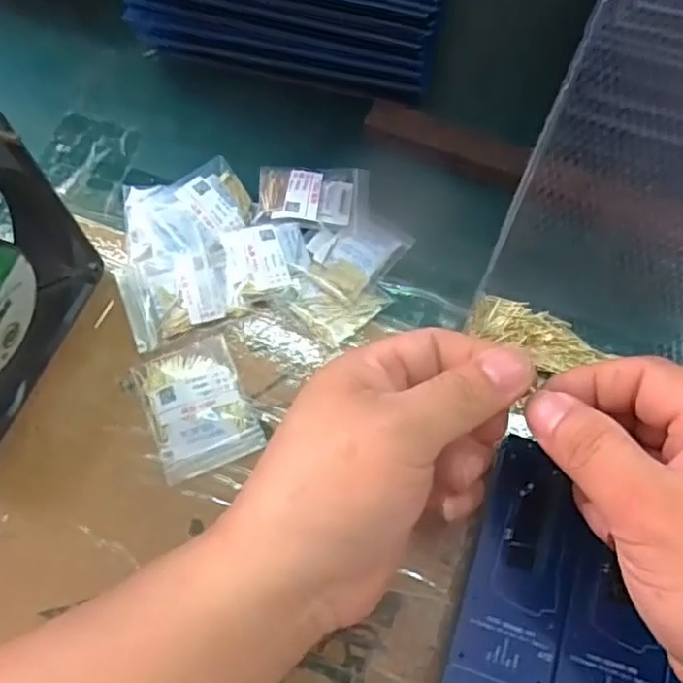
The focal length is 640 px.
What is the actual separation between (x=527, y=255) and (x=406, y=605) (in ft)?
0.562

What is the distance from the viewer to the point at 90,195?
1.124ft

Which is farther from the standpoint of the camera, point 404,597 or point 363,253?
point 363,253

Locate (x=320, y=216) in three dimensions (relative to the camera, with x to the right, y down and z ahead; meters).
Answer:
(-0.011, -0.065, 0.333)

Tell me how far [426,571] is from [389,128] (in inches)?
9.09

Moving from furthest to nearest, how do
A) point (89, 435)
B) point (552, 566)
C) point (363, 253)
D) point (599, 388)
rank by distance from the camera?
point (363, 253)
point (89, 435)
point (552, 566)
point (599, 388)

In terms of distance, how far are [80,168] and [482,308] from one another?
8.90 inches

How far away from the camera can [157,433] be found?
0.292m

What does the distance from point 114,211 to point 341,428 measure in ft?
0.654

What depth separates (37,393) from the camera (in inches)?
11.88

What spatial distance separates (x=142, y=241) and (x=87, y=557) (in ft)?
0.499

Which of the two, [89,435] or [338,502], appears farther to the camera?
[89,435]

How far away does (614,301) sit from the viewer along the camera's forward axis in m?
0.311

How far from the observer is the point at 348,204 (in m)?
0.340

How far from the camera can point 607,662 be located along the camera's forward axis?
25.3 cm

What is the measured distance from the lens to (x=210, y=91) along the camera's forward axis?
1.215 feet

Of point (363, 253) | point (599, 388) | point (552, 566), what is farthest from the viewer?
point (363, 253)

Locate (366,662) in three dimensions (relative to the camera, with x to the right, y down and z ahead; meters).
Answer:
(0.010, 0.134, 0.268)

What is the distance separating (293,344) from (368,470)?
4.58 inches

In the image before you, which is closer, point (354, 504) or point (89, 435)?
point (354, 504)

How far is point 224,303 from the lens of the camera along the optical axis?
31.3cm

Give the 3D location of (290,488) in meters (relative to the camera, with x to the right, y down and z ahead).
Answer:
(-0.017, 0.048, 0.211)

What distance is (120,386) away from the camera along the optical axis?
0.304 m
